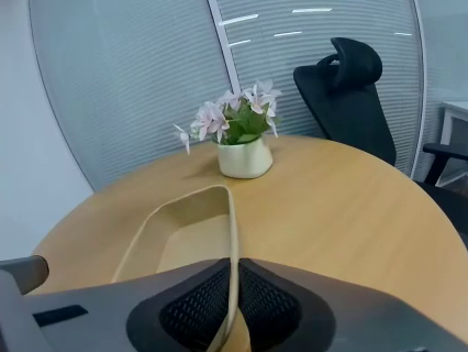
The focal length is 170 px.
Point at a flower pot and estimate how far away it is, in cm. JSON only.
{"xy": [244, 155], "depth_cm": 33.0}
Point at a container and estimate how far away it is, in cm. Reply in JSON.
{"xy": [178, 241], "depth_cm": 17.3}
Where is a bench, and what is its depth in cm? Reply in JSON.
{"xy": [363, 210], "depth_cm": 19.8}
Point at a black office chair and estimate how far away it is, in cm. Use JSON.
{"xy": [352, 95], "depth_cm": 50.2}
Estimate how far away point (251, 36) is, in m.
0.550
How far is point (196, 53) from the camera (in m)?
0.578
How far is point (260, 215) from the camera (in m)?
0.247
